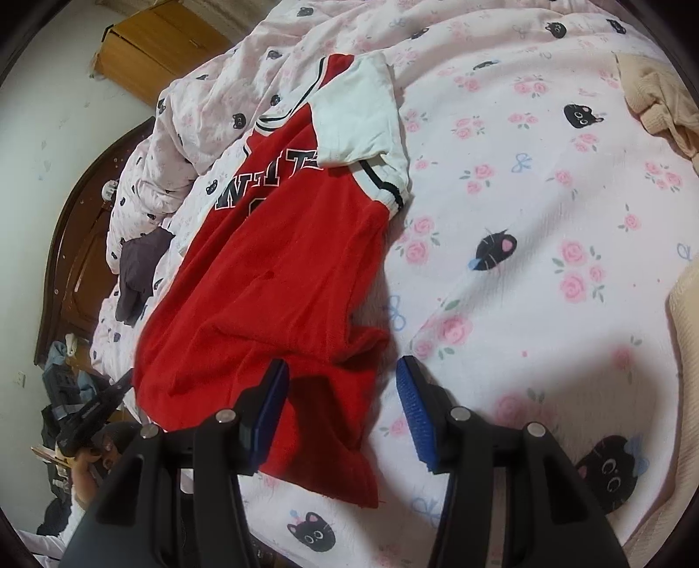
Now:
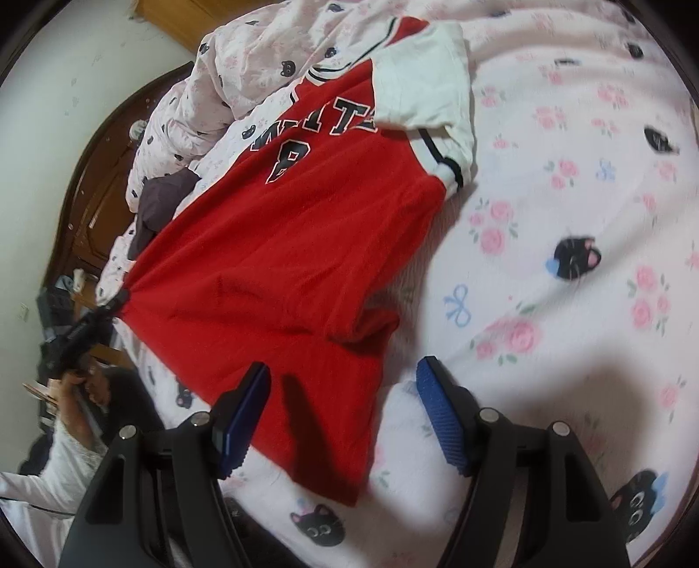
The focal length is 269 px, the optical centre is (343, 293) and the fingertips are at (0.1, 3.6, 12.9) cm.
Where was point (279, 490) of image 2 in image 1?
[276, 506]
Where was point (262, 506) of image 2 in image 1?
[262, 523]
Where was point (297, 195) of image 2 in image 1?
[267, 241]
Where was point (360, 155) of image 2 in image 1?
[313, 194]
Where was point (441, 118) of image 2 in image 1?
[376, 147]
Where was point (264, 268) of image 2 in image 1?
[252, 312]
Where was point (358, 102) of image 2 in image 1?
[305, 148]
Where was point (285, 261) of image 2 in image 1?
[269, 302]
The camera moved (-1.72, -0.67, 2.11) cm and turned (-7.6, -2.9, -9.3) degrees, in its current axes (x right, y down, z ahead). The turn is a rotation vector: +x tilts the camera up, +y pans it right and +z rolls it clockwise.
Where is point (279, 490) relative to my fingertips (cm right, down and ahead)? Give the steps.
In image 1: (276, 506)
Lens distortion: too large to triangulate
Estimated depth ≈ 11.5 cm
Right of the camera ≈ -3.5 cm
Down from the camera ≈ 10.8 cm
Offset = (right, down, depth) − fingertips = (-3.5, 10.8, 11.5) − (0.1, 3.6, 12.9) = (-3.6, 7.2, -1.4) cm
Would the fingertips close on that exact spot? no
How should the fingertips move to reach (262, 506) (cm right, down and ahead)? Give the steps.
In image 1: (262, 523)
Lens distortion: too large to triangulate
Estimated depth ≈ 11.6 cm
Right of the camera ≈ -4.8 cm
Down from the camera ≈ 12.5 cm
Offset = (right, down, depth) − fingertips = (-4.8, 12.5, 11.6) − (0.1, 3.6, 12.9) = (-4.9, 8.9, -1.3) cm
Would the fingertips close on that exact spot? no
